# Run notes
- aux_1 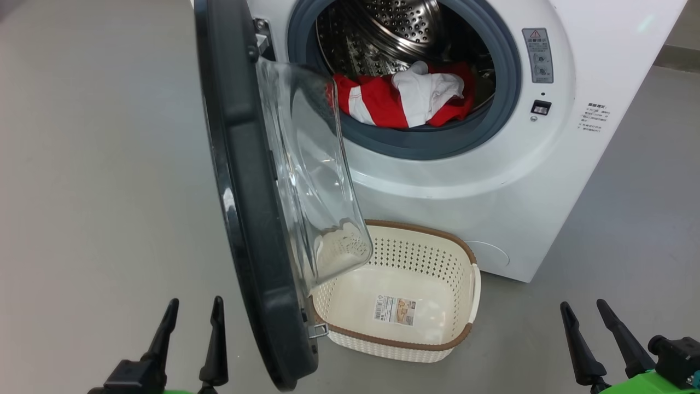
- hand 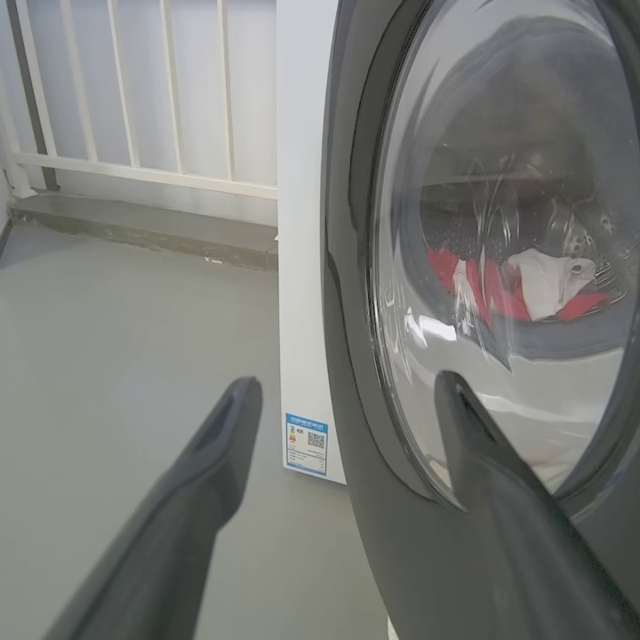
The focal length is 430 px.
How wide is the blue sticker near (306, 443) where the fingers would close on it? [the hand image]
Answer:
around 2.6 in
